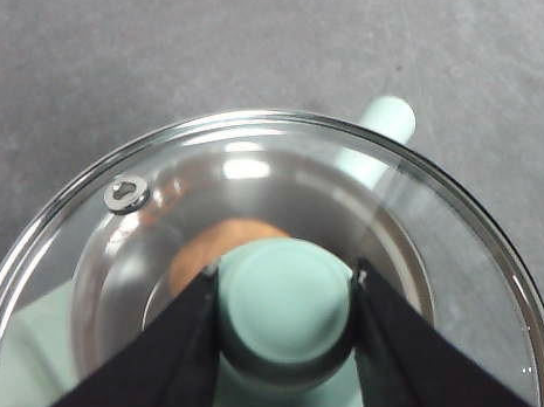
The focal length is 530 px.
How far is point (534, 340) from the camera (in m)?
0.156
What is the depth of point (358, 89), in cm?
49.1
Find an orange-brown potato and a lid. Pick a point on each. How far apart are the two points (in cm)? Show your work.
Orange-brown potato: at (232, 233), depth ≈ 18.2 cm
Lid: at (208, 186), depth ≈ 18.5 cm
Difference across the image ≈ 1.8 cm
Depth difference = 18.5 - 18.2 = 0.3 cm
Total distance = √(difference across the image² + depth difference²) = √(1.8² + 0.3²) = 1.8 cm
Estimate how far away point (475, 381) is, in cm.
7.5
